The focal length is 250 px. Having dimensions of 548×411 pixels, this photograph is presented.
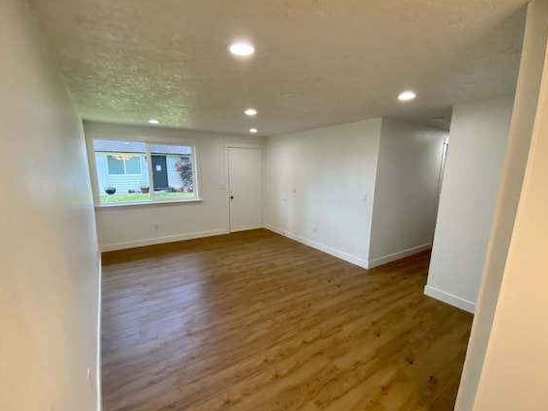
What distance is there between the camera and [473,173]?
2700 mm

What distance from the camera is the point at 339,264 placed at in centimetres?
402

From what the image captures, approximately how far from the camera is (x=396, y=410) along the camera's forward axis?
1.61 m

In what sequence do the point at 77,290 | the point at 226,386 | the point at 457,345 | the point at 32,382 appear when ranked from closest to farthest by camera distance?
the point at 32,382 → the point at 77,290 → the point at 226,386 → the point at 457,345

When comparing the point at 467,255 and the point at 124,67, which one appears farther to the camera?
the point at 467,255

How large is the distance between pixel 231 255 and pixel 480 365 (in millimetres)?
3622

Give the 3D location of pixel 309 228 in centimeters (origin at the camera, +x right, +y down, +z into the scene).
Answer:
(71, 47, 492)

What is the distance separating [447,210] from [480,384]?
2141 millimetres

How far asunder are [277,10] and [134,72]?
4.40ft

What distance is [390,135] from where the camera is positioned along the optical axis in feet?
12.0

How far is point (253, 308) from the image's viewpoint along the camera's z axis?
8.98 ft

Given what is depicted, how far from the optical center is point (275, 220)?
5.92m

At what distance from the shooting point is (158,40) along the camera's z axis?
1.47m

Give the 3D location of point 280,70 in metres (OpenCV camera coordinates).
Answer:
(0.05, -1.00, 1.89)

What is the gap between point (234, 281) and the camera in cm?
338

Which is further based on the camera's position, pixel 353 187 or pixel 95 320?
pixel 353 187

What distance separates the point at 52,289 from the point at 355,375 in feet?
6.62

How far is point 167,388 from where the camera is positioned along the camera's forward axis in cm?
173

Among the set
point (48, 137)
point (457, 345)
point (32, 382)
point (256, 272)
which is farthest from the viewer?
point (256, 272)

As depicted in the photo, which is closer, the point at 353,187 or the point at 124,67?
the point at 124,67

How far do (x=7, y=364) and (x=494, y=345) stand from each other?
68.2 inches

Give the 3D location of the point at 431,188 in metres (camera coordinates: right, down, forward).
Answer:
(2.79, -0.30, 4.43)

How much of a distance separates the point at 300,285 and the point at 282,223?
2481 millimetres
